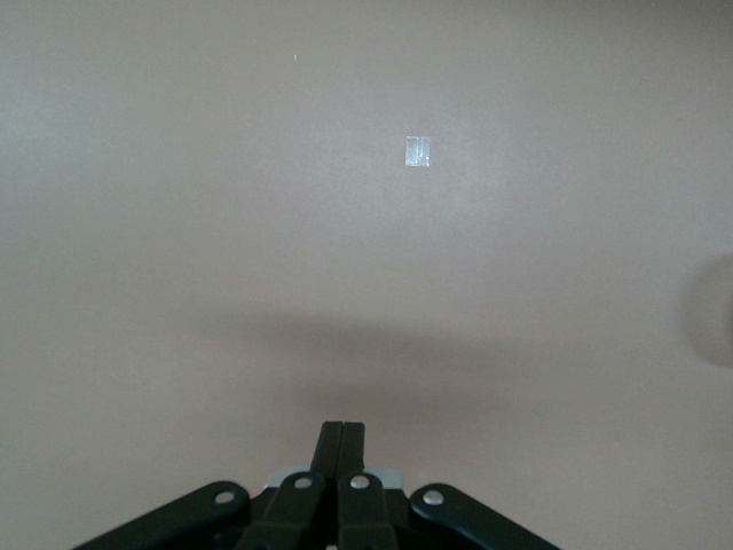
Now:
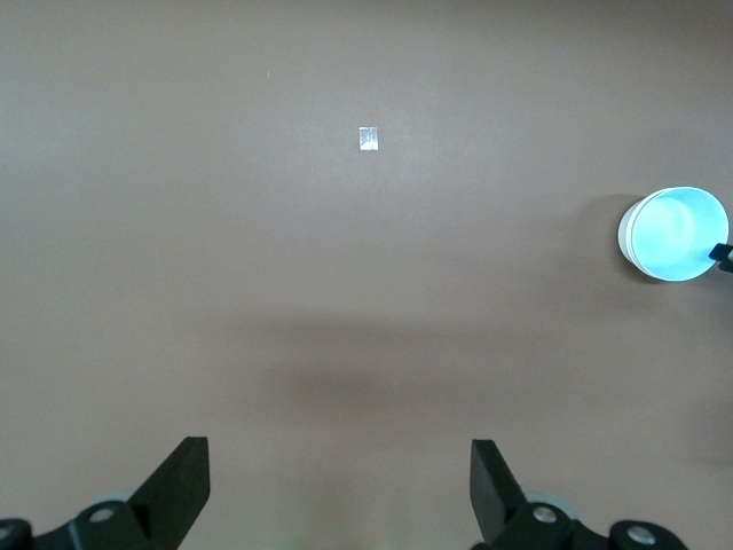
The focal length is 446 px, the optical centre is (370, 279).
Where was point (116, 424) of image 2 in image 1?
[53, 489]
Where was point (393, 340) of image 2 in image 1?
[424, 418]
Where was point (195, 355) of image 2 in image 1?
[164, 411]
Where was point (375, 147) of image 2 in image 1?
[424, 163]
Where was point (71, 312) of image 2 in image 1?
[12, 339]
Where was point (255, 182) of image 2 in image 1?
[264, 195]
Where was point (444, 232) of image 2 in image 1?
[507, 282]
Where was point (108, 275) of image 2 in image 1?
[63, 297]
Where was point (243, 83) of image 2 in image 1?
[261, 66]
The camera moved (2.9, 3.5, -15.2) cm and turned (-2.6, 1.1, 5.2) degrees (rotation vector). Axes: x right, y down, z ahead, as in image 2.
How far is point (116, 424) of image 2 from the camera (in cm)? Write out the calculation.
In image 1: (53, 489)
Lens distortion: small
With the camera's turn undone = (53, 489) rotated by (2.6, -1.1, -5.2) degrees = (66, 495)
Parallax in y = 495 - 424 = 71 px
Pixels from centre = 495 - 279 = 216 px
Depth = (focal length × move down - pixels from centre × move ahead) / parallax = (446 × 3.5 - 216 × (-15.2)) / 71 = (1561 - (-3283.2)) / 71 = 4844.2 / 71 = 68.2 cm
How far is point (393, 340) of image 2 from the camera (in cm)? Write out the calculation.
In image 1: (424, 418)
Lens distortion: small
With the camera's turn undone = (424, 418) rotated by (2.6, -1.1, -5.2) degrees = (426, 391)
Parallax in y = 391 - 340 = 51 px
Pixels from centre = 391 - 279 = 112 px
Depth = (focal length × move down - pixels from centre × move ahead) / parallax = (446 × 3.5 - 112 × (-15.2)) / 51 = (1561 - (-1702.4)) / 51 = 3263.4 / 51 = 64.0 cm
